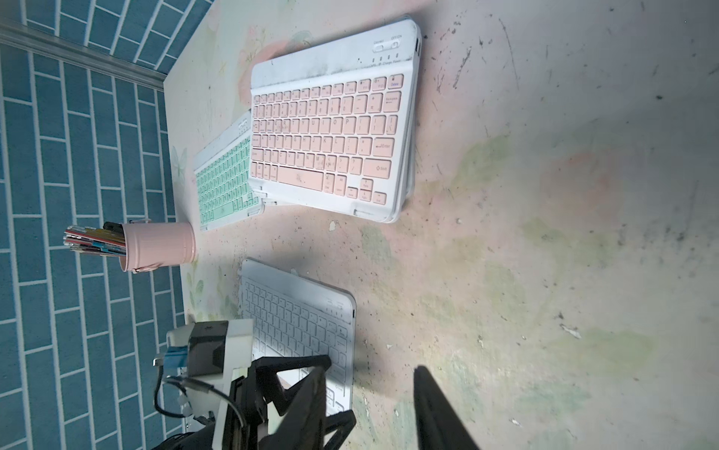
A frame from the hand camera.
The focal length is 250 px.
Distance from the surface at (647, 118) to the surface at (657, 84) in cm?
Straight line: 1.7 centimetres.
depth of the surface at (484, 85)
[cm]
I'd say 19.0 centimetres.
Range to the surface at (657, 332) in cm?
Approximately 14.3 centimetres.
Along the viewing direction, how far away is the surface at (66, 288) in cm?
That's 53.0 centimetres.
Compute the norm of the vector from the surface at (291, 17) to the surface at (66, 288). [cm]
Estimated: 67.7 centimetres.
Is the surface at (657, 84) nearer the camera than the surface at (582, 406), or is it the reverse?
Going with the surface at (657, 84).
